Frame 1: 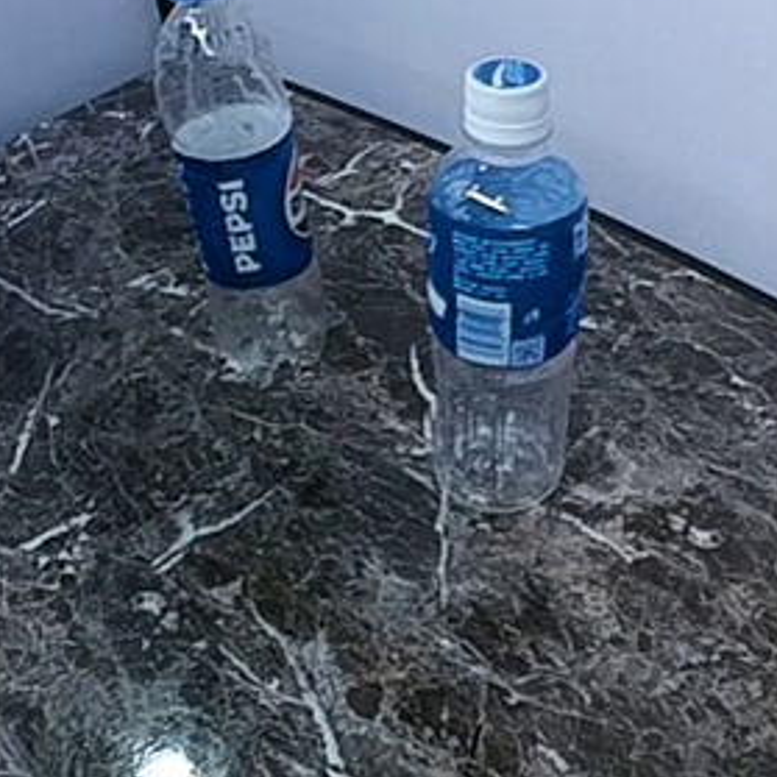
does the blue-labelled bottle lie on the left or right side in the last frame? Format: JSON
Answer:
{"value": "right"}
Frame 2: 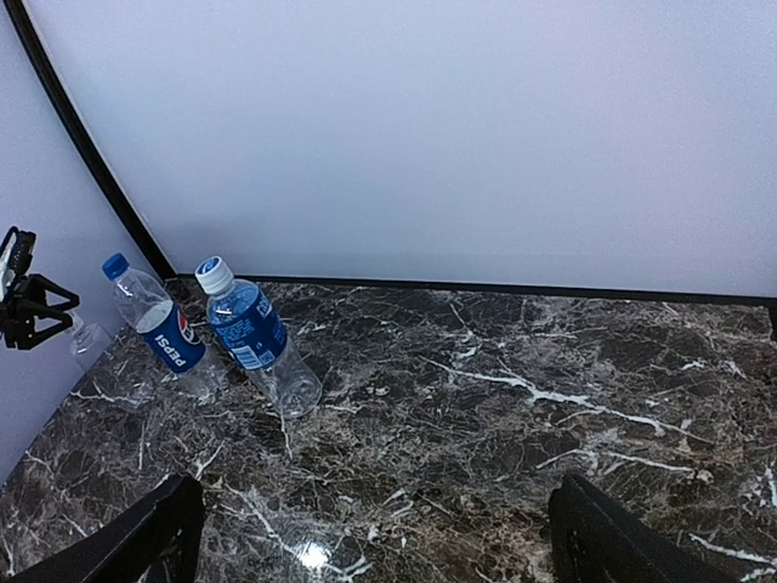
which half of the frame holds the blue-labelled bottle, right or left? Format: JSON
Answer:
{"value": "left"}
